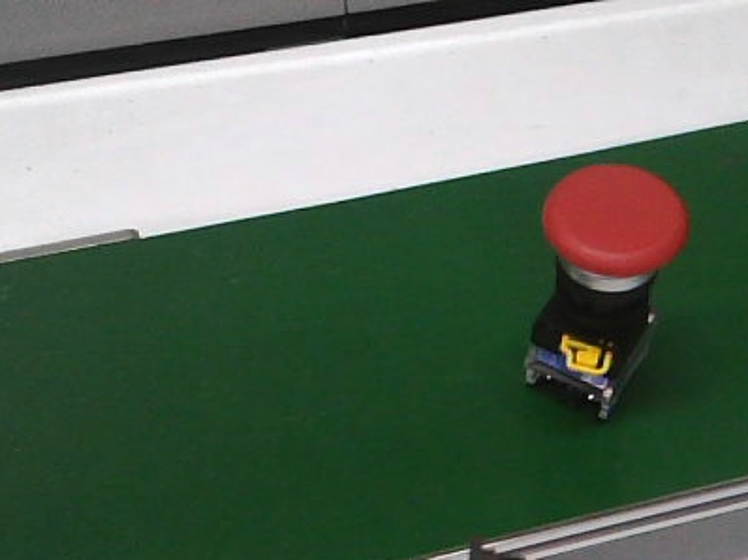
Q1. Give your best guess for how wide the red button is.
A1. around 3.5 centimetres

Q2. Let me know the depth of the red button.
A2. around 22.9 centimetres

